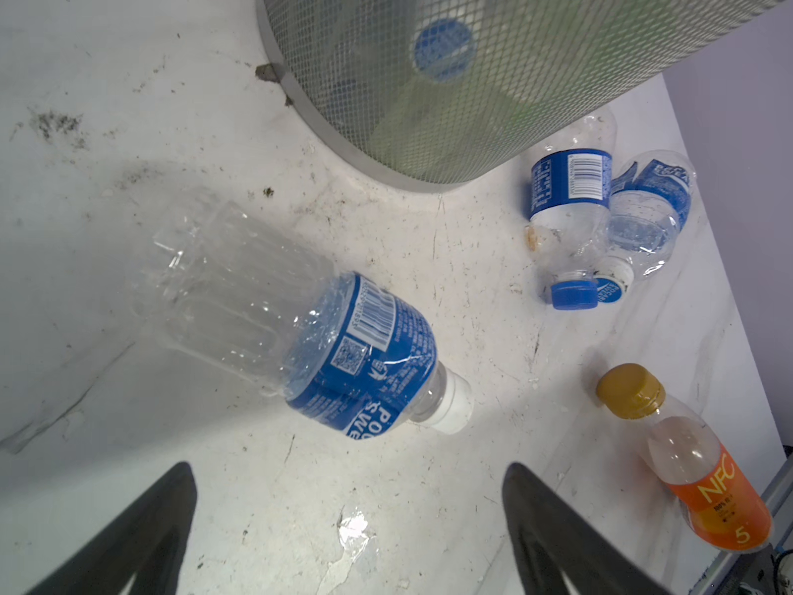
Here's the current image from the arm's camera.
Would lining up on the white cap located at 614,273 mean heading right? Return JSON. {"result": true}
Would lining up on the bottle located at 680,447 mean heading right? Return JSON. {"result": true}
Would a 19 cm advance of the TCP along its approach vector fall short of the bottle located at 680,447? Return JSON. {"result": false}
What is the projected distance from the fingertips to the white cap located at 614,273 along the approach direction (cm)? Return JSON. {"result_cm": 17.7}
